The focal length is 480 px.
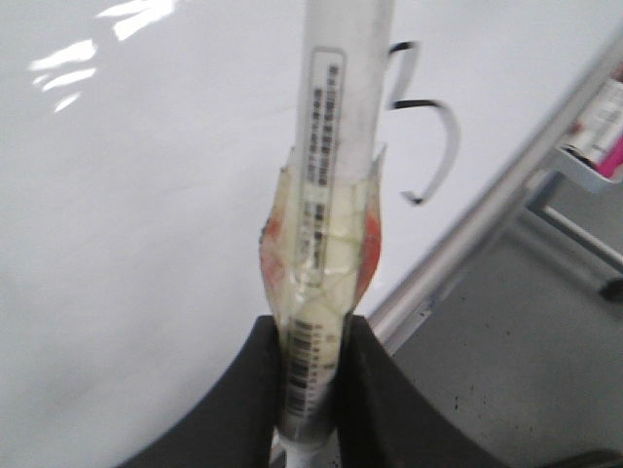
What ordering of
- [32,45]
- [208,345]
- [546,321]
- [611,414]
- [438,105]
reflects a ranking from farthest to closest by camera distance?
[546,321], [611,414], [438,105], [208,345], [32,45]

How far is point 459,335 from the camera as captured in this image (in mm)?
1082

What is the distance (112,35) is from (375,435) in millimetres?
151

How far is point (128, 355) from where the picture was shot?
18.5 cm

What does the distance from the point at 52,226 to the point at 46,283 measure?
20mm

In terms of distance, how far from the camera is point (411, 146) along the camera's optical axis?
0.240 metres

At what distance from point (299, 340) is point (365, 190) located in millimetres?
35

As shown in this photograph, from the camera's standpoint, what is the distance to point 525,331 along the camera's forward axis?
1.078 m

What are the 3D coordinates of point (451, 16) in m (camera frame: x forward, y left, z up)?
(0.236, -0.068, 0.097)

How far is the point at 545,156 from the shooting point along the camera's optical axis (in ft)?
0.974

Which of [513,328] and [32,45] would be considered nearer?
[32,45]

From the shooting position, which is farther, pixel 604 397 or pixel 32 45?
pixel 604 397

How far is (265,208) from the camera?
204 mm

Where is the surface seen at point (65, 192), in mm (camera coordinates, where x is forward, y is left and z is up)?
(163, 83, 7)

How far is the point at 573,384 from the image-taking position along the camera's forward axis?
101.7 cm

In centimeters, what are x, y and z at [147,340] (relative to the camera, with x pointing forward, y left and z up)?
(18.8, 6.4, -4.9)

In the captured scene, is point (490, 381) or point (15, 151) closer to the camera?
point (15, 151)

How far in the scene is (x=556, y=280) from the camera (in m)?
1.128

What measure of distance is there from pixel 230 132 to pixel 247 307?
7.6cm

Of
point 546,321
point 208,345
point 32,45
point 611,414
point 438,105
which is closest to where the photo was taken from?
point 32,45

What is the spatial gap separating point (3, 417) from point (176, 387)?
0.060 metres

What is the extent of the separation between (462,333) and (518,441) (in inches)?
9.04

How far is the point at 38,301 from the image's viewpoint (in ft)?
0.541
